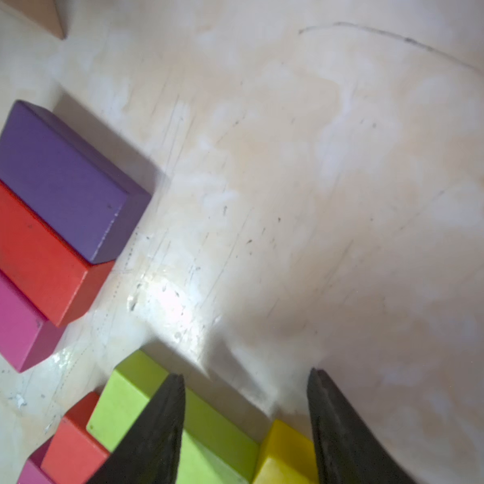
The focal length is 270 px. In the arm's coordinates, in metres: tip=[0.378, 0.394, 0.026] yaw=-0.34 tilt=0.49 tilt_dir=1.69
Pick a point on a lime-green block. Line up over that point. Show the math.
Lime-green block: pixel (218, 456)
Going straight down, the gripper lands at: (255, 365)
Error right in the picture ≈ -0.012 m
Error up in the picture ≈ -0.027 m
Picture right, in the arm's axes = (cos(yaw), sin(yaw)) = (cos(-0.34), sin(-0.34)) = (0.943, -0.333)
Picture up, in the arm's axes = (-sin(yaw), cos(yaw)) = (0.333, 0.943)
Move = error right * picture right + error up * picture up = -0.012 * (0.943, -0.333) + (-0.027) * (0.333, 0.943) = (-0.020, -0.021) m
New position = tip + move = (0.378, 0.394) + (-0.020, -0.021) = (0.358, 0.373) m
Length of the move = sqrt((-0.020)^2 + (-0.021)^2) = 0.029 m
Already lined up (within 0.02 m)? 0.029 >= 0.02, so no
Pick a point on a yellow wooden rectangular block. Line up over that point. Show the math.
Yellow wooden rectangular block: pixel (285, 459)
Going straight down, the gripper lands at: (255, 365)
Error right in the picture ≈ 0.013 m
Error up in the picture ≈ -0.024 m
Picture right, in the arm's axes = (cos(yaw), sin(yaw)) = (cos(-0.34), sin(-0.34)) = (0.943, -0.333)
Picture up, in the arm's axes = (-sin(yaw), cos(yaw)) = (0.333, 0.943)
Move = error right * picture right + error up * picture up = 0.013 * (0.943, -0.333) + (-0.024) * (0.333, 0.943) = (0.004, -0.027) m
New position = tip + move = (0.378, 0.394) + (0.004, -0.027) = (0.382, 0.367) m
Length of the move = sqrt(0.004^2 + (-0.027)^2) = 0.027 m
Already lined up (within 0.02 m)? 0.027 >= 0.02, so no
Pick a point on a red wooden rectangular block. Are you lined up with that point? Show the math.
Red wooden rectangular block: pixel (59, 281)
Going straight down, the gripper lands at: (255, 365)
Error right in the picture ≈ -0.075 m
Error up in the picture ≈ 0.032 m
Picture right, in the arm's axes = (cos(yaw), sin(yaw)) = (cos(-0.34), sin(-0.34)) = (0.943, -0.333)
Picture up, in the arm's axes = (-sin(yaw), cos(yaw)) = (0.333, 0.943)
Move = error right * picture right + error up * picture up = -0.075 * (0.943, -0.333) + 0.032 * (0.333, 0.943) = (-0.060, 0.055) m
New position = tip + move = (0.378, 0.394) + (-0.060, 0.055) = (0.318, 0.449) m
Length of the move = sqrt((-0.060)^2 + 0.055^2) = 0.081 m
Lined up (within 0.02 m)? 0.081 >= 0.02, so no
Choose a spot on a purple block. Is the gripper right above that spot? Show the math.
Purple block: pixel (86, 199)
Going straight down, the gripper lands at: (255, 365)
Error right in the picture ≈ -0.063 m
Error up in the picture ≈ 0.062 m
Picture right, in the arm's axes = (cos(yaw), sin(yaw)) = (cos(-0.34), sin(-0.34)) = (0.943, -0.333)
Picture up, in the arm's axes = (-sin(yaw), cos(yaw)) = (0.333, 0.943)
Move = error right * picture right + error up * picture up = -0.063 * (0.943, -0.333) + 0.062 * (0.333, 0.943) = (-0.039, 0.079) m
New position = tip + move = (0.378, 0.394) + (-0.039, 0.079) = (0.339, 0.473) m
Length of the move = sqrt((-0.039)^2 + 0.079^2) = 0.088 m
Lined up (within 0.02 m)? 0.088 >= 0.02, so no
